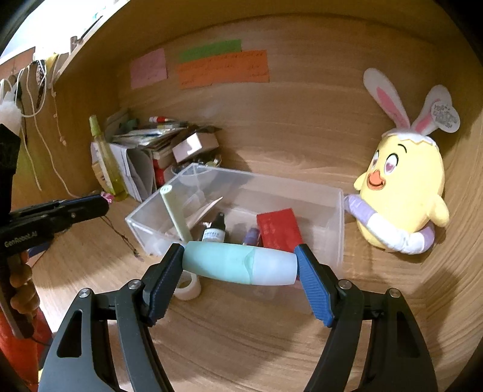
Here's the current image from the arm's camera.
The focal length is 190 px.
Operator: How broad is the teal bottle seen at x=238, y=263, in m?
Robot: 0.024
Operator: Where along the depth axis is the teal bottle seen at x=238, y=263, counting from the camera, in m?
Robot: 0.104
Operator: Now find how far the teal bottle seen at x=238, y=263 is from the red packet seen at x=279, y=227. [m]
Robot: 0.162
